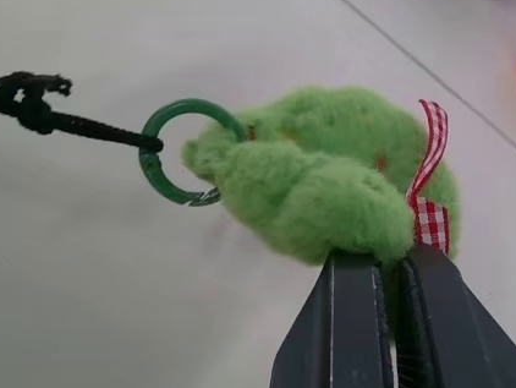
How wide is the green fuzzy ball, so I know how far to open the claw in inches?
2.0 inches
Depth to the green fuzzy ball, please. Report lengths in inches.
3.5 inches
